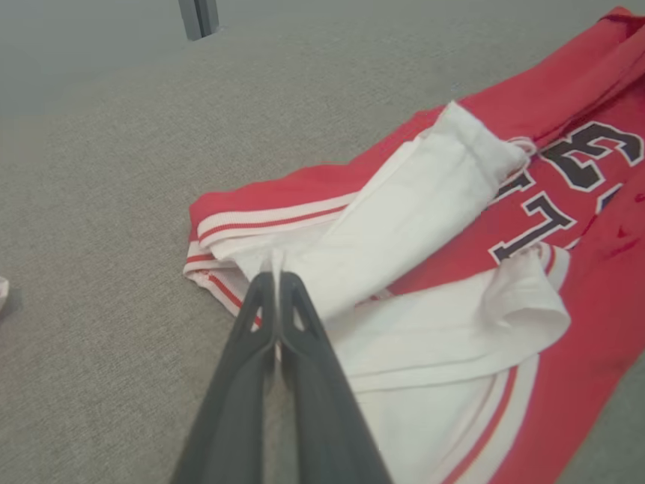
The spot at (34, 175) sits 24.2 centimeters from the camera.
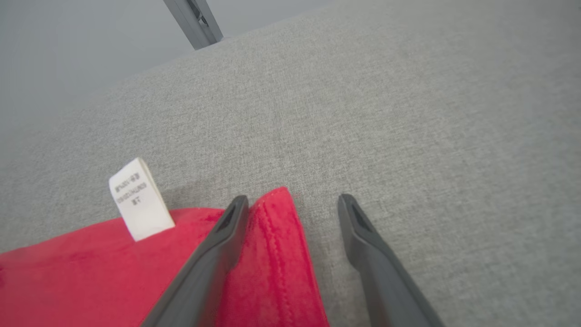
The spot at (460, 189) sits 9.5 centimeters from the camera.
